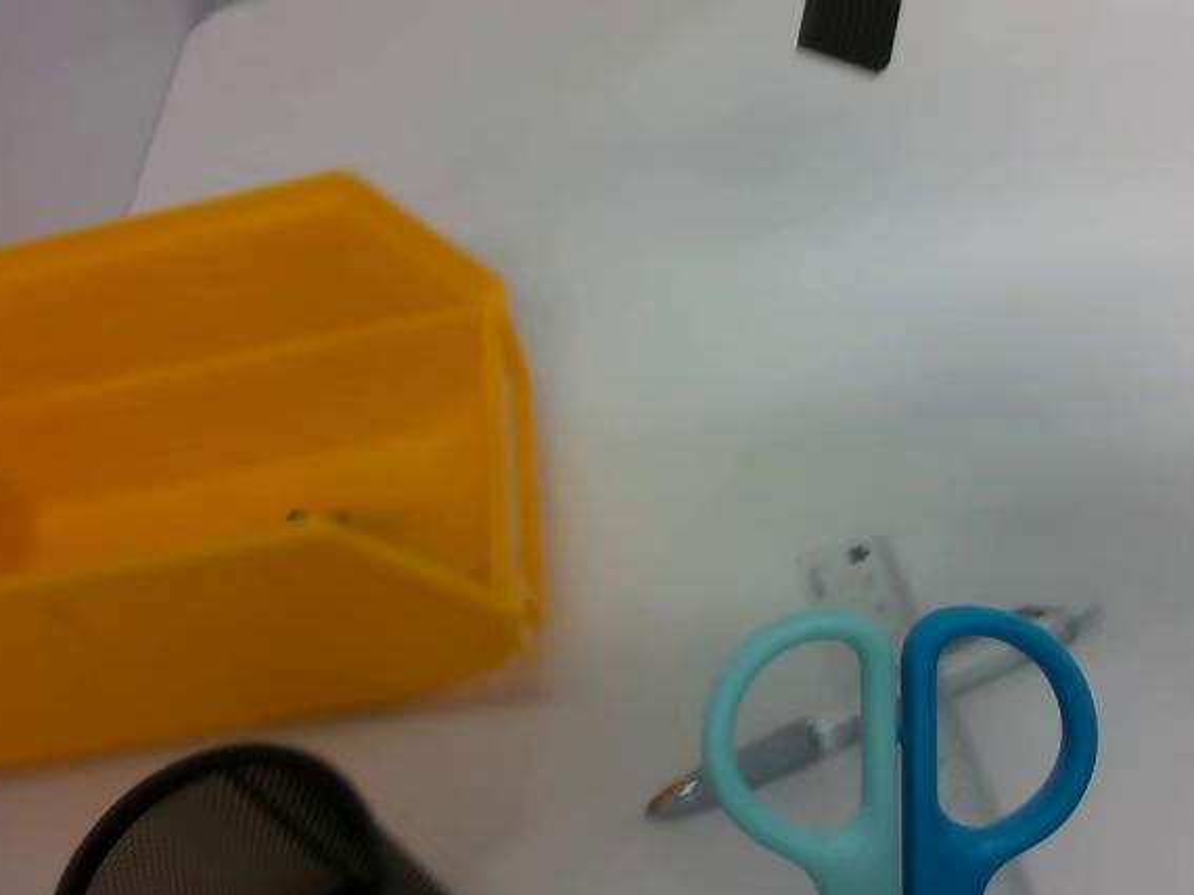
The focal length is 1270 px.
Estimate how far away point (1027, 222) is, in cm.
48.4
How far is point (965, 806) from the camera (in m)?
0.362
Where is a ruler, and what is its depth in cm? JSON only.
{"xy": [852, 574], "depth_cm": 41.1}
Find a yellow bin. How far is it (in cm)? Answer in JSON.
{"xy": [235, 427], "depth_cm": 47.5}
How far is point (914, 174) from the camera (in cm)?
51.1
